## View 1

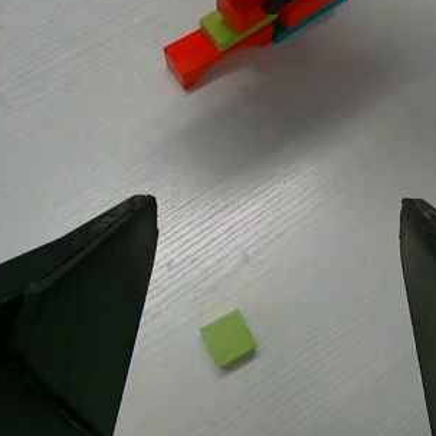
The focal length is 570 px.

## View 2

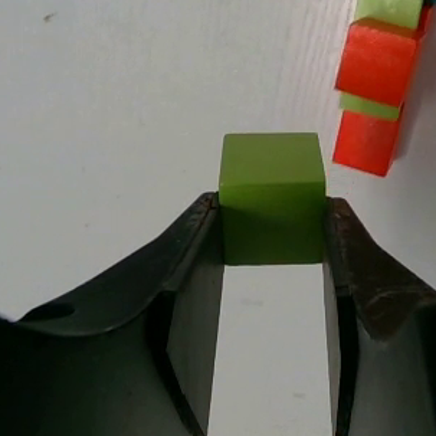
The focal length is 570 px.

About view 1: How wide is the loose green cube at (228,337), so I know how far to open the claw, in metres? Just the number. 0.026
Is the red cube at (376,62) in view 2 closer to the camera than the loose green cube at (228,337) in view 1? Yes
